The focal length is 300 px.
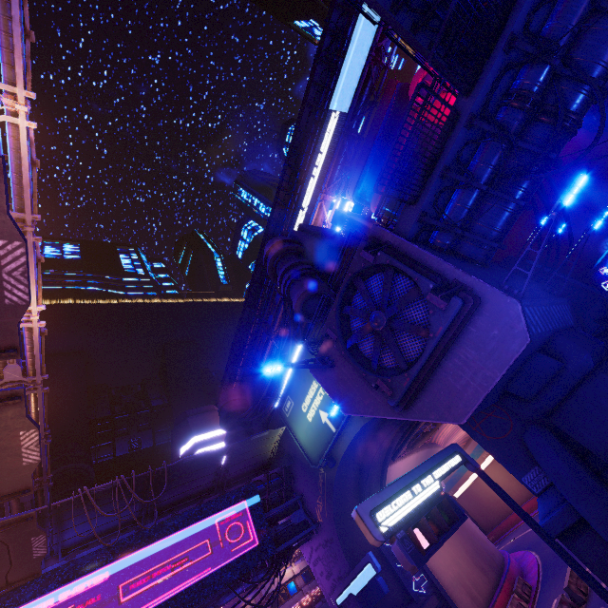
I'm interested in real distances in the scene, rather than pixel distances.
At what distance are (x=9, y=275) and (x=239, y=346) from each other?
54.8 meters

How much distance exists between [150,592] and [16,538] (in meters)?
10.1

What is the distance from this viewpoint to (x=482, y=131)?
1004 centimetres

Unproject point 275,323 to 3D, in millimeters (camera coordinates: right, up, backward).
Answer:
(-4861, -3267, -51000)

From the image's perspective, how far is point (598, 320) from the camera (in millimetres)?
12672

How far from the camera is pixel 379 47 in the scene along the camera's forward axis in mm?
35188

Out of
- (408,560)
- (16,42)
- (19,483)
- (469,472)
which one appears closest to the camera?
(408,560)

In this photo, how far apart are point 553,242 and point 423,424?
16550 millimetres

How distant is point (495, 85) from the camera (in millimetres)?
9094

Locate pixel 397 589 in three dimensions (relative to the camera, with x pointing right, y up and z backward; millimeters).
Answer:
(5949, -18150, -19328)

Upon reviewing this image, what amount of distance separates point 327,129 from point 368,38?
10.1 metres

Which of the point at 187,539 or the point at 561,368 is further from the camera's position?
the point at 187,539

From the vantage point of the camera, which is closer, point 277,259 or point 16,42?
point 16,42

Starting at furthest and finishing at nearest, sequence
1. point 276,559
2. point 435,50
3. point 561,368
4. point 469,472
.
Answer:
1. point 469,472
2. point 276,559
3. point 561,368
4. point 435,50

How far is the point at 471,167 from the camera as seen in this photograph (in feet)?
33.2

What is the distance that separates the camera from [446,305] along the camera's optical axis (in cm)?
831

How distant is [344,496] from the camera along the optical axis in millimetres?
21344

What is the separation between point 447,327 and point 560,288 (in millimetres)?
14969

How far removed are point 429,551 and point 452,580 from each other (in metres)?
21.4

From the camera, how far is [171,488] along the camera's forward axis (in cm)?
1784

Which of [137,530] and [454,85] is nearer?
[454,85]

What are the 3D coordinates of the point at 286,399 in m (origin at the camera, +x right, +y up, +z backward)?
(-1.36, -7.41, -23.58)

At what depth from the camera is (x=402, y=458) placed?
25.7 m
